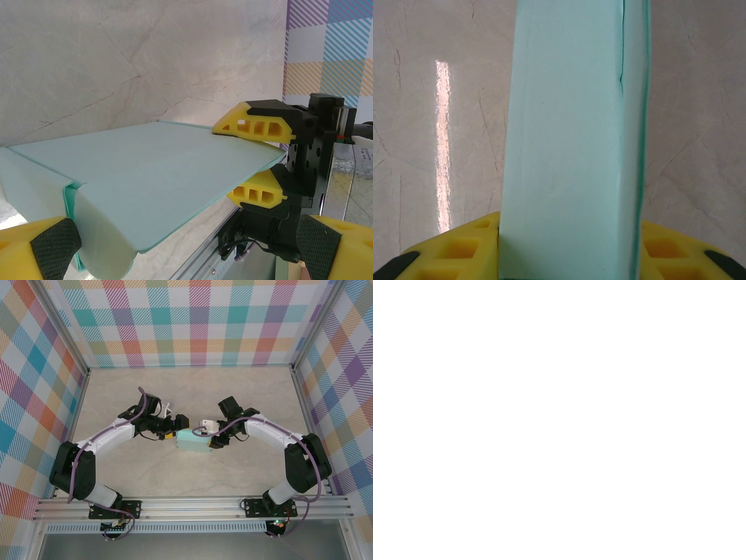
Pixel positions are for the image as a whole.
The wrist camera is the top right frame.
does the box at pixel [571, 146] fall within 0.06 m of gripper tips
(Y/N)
Y

